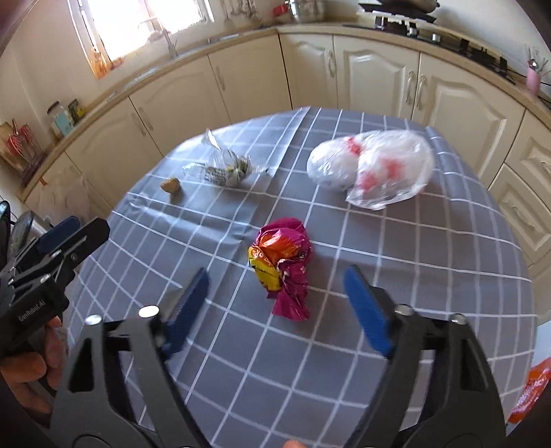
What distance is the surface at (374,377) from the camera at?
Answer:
It's roughly 9.9 centimeters from the lens.
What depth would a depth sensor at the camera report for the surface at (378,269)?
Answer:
Approximately 14.7 centimeters.
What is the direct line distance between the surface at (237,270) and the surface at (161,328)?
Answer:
About 10.7 centimeters apart.
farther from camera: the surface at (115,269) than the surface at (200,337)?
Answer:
yes
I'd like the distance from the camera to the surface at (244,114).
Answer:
About 113.8 centimeters.
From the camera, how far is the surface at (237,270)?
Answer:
I'd estimate 17.0 centimeters.
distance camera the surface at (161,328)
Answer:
Approximately 6.3 centimeters.
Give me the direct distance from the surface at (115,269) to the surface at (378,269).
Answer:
It comes to 27.3 centimeters.
